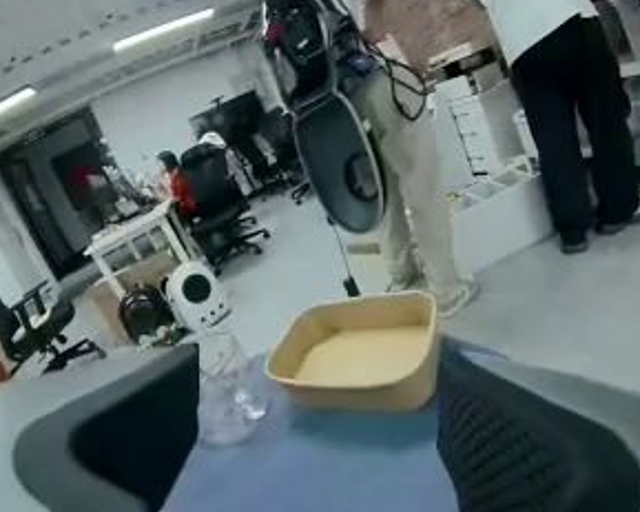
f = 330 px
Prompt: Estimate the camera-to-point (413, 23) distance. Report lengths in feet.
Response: roughly 7.7 feet

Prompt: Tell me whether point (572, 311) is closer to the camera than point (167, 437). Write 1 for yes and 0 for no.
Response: 0

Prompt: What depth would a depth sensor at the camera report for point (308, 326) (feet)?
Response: roughly 1.3 feet

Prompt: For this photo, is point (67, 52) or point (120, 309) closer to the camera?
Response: point (120, 309)

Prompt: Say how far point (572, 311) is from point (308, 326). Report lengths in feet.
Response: roughly 3.4 feet

